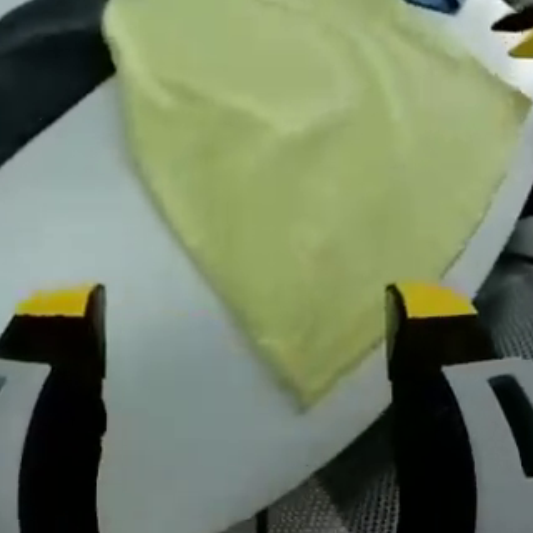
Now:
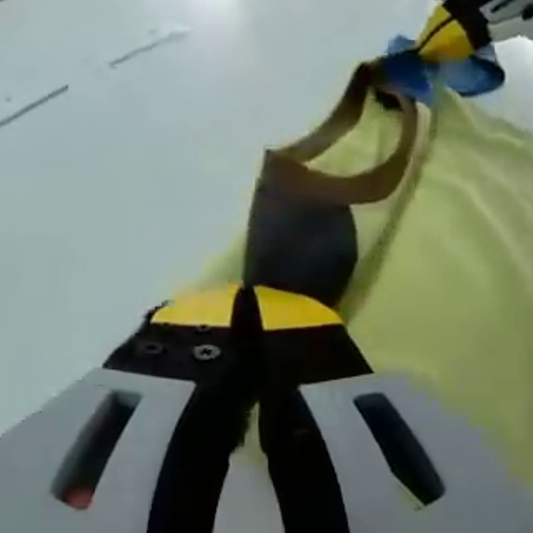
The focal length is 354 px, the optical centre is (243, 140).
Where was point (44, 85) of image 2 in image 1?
out of view
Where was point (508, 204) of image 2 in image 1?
[406, 69]
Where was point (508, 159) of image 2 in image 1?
[424, 48]
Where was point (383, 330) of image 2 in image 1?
[253, 90]
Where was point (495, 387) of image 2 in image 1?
[337, 171]
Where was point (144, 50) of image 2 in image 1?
out of view
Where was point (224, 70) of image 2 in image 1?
out of view
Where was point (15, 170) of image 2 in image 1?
out of view
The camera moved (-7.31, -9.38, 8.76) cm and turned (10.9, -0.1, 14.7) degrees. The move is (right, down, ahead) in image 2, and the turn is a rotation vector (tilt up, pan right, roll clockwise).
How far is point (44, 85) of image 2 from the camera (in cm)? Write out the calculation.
Same point in image 1: out of view, so can't triangulate
Depth ≈ 35.1 cm
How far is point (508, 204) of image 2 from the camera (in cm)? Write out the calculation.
Same point in image 1: (406, 69)
Lens distortion: too large to triangulate
Depth ≈ 21.7 cm
